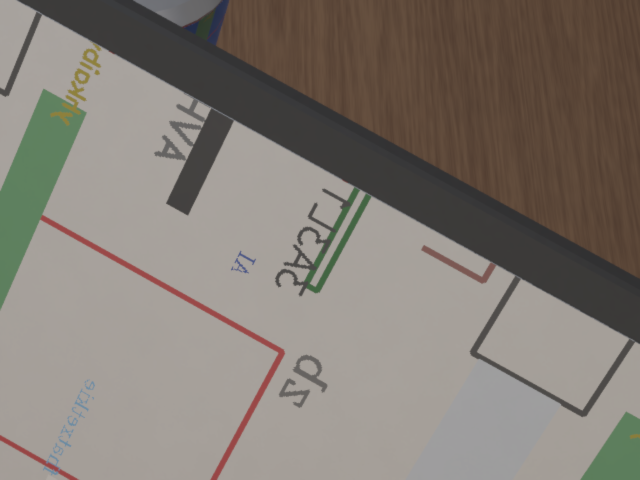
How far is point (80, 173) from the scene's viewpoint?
11.09 inches

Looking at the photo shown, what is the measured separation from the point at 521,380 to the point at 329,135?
0.060 meters

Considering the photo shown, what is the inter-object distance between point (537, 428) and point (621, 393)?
0.71 inches

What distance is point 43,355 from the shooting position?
297 mm

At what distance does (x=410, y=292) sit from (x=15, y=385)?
0.290 ft

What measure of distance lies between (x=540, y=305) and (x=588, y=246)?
0.250m

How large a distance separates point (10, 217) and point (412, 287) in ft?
0.273

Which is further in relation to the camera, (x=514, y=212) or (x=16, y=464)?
(x=16, y=464)

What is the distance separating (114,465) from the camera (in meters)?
0.301

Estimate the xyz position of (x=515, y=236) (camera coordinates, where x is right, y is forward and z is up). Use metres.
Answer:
(0.037, 0.267, 0.001)

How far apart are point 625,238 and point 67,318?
28.0 cm

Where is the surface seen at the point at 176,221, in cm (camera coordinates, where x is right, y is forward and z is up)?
(-2.8, 28.0, 0.4)

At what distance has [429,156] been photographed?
516 millimetres

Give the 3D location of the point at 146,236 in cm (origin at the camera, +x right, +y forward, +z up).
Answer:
(-3.5, 28.3, 0.1)

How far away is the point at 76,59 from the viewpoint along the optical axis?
27.4cm

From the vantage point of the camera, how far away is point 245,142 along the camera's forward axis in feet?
0.892

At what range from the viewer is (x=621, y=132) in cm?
54.7

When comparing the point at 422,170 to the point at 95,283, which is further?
the point at 95,283

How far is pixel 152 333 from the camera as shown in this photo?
289 mm

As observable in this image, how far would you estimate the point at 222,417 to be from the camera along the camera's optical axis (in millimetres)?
292
